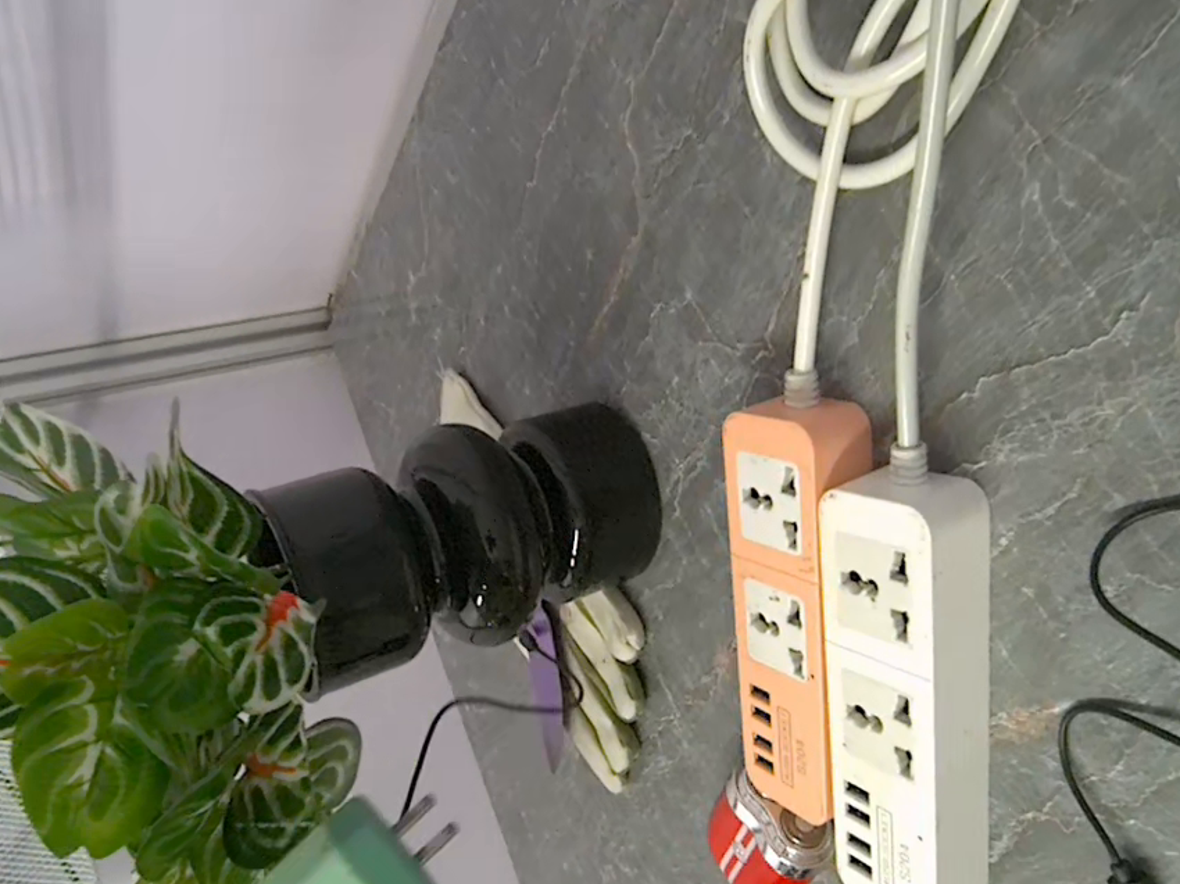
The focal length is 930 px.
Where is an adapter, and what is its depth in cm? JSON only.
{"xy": [901, 530], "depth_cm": 30.4}
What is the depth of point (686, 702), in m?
0.497
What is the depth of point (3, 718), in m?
0.281
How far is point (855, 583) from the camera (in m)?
0.330
